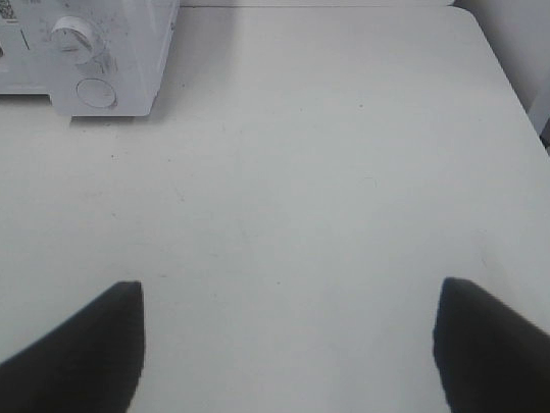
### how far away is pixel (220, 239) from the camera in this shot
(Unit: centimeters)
44.0 centimeters

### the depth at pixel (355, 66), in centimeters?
60.1 centimeters

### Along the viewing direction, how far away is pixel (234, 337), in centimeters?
38.2 centimeters

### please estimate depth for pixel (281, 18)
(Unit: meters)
0.672 meters

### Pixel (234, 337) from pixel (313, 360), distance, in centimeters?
6.1 centimeters

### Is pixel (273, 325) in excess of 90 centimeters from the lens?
nope

